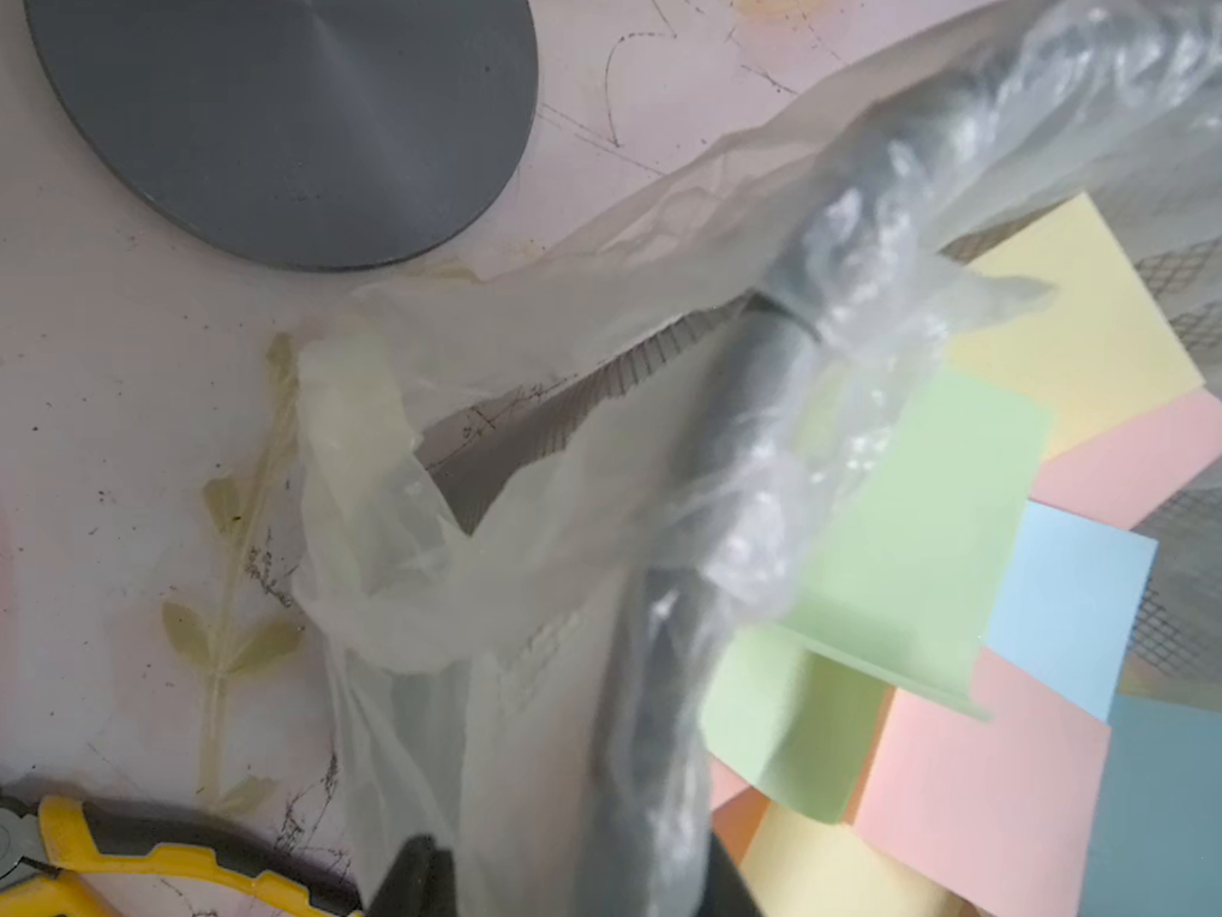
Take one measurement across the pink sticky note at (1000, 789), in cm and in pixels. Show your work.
Real span ~ 5.2 cm
Opposite edges: (944, 887), (1056, 693)
Span in pixels = sqrt((1056 - 944)**2 + (887 - 693)**2) = 224 px
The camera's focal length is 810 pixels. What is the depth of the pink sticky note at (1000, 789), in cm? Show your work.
Depth = focal length * real span / span in pixels = 810 * 5.2 / 224 = 18.8 cm
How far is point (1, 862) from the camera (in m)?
0.25
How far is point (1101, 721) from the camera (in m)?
0.20
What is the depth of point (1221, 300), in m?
0.17
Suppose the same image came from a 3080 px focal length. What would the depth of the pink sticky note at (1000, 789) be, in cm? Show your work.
Depth = focal length * real span / span in pixels = 3080 * 5.2 / 224 = 71.5 cm
